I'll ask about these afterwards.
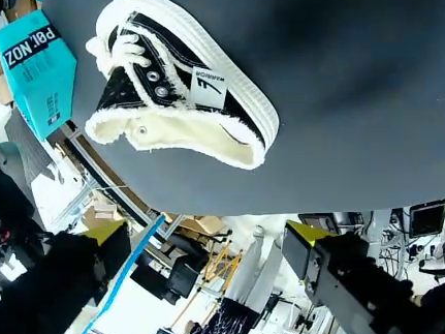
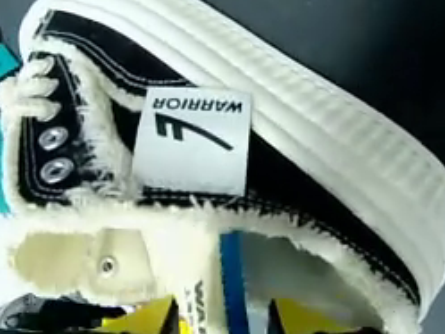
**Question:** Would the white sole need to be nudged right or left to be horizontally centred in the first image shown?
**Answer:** Right.

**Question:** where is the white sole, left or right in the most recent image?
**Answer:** Right.

